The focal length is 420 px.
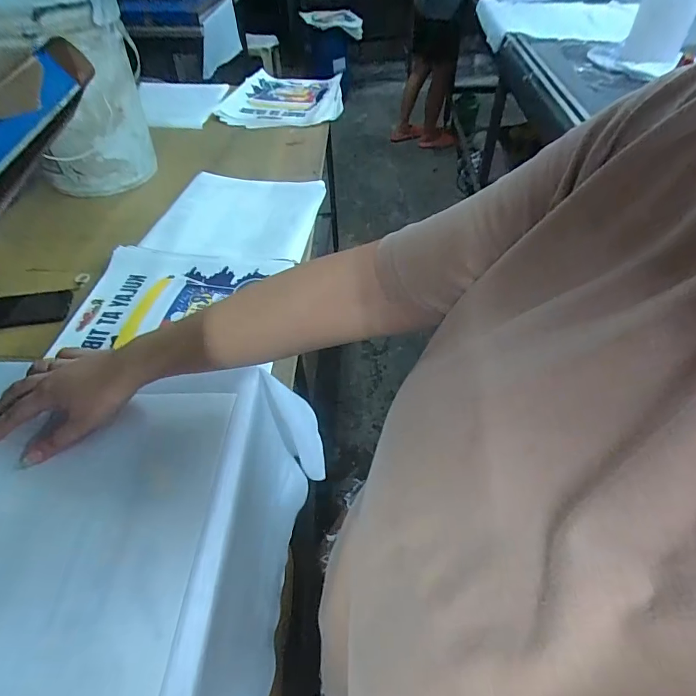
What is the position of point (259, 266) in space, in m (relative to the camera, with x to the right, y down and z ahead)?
(-0.169, -0.155, 0.806)

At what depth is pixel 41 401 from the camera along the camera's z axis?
39.4 centimetres

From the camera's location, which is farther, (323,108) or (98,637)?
(323,108)

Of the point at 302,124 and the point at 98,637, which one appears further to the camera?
the point at 302,124

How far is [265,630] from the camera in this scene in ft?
1.55

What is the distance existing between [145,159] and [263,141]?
35.6cm

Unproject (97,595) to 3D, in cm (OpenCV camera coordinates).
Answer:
(-19.2, 19.0, 32.4)

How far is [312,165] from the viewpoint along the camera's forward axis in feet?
4.50

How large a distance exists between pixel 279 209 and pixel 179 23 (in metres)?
1.12

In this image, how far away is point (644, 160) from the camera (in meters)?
0.18

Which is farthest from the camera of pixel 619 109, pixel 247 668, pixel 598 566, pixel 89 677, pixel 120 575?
pixel 247 668

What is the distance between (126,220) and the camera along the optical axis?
101.3 cm

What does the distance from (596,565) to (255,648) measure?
442 millimetres

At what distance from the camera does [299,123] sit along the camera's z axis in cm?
127.8

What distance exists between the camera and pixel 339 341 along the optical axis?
1.260 feet

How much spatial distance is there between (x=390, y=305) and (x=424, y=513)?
0.548ft

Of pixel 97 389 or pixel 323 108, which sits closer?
pixel 97 389

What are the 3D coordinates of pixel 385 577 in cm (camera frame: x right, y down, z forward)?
(1.9, 11.9, 22.0)

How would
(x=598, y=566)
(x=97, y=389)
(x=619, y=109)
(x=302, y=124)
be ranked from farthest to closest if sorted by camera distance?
(x=302, y=124) → (x=97, y=389) → (x=619, y=109) → (x=598, y=566)

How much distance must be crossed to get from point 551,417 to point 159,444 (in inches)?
13.97

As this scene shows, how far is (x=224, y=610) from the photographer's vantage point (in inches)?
18.11

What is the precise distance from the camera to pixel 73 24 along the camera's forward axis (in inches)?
30.09

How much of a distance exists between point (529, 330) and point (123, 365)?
1.105ft
